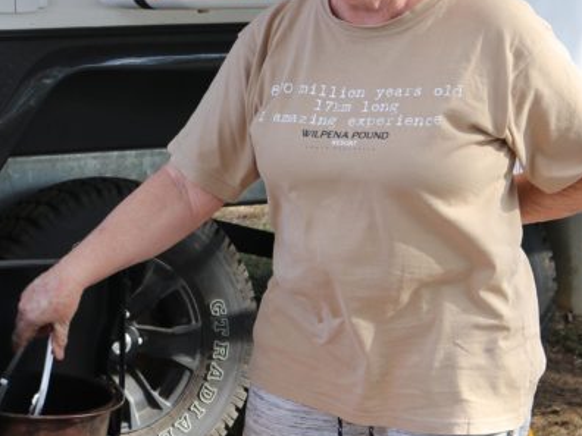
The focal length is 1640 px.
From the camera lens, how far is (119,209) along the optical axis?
8.58ft

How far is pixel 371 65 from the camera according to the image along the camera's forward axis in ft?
7.98

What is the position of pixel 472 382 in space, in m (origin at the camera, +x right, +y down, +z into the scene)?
(0.27, 0.24, 2.43)

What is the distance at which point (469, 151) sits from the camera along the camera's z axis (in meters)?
2.38

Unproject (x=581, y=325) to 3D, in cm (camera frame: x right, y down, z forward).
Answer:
(118, 44, 679)

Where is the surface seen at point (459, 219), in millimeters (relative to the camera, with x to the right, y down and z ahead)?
(243, 2, 2394)

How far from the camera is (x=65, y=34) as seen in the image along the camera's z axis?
14.5 ft

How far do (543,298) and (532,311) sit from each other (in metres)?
2.73

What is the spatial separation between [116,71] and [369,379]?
2311mm

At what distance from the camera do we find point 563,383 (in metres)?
5.92

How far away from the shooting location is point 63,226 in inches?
177

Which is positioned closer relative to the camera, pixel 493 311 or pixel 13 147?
pixel 493 311

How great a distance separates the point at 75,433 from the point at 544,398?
143 inches

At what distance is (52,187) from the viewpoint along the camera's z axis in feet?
15.0

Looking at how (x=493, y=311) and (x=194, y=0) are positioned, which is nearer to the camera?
(x=493, y=311)

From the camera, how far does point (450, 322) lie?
8.00 feet

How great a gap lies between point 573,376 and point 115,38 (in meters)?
2.38

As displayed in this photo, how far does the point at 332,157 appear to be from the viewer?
7.91ft

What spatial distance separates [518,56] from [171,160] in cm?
62

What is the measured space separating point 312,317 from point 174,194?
32 cm

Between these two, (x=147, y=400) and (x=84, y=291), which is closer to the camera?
(x=84, y=291)
